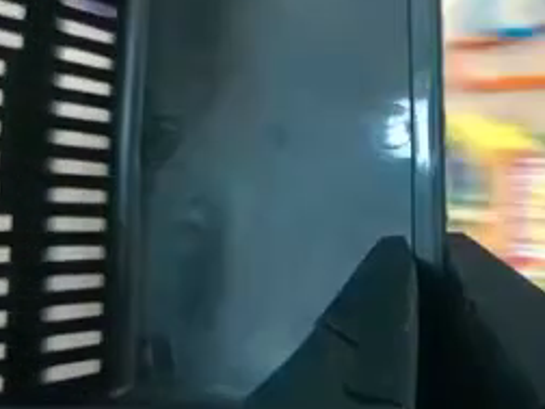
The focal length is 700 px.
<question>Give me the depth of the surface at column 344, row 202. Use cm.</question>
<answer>Somewhere near 15 centimetres.</answer>
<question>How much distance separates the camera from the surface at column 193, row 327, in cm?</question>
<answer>I'd estimate 17 centimetres.</answer>
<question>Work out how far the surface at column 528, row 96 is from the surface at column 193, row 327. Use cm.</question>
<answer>Around 19 centimetres.</answer>
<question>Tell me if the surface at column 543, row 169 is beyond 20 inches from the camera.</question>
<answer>No</answer>
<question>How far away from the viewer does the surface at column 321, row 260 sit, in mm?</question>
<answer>Somewhere near 153 millimetres.</answer>
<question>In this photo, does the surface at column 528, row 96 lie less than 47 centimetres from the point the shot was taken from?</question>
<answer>Yes</answer>
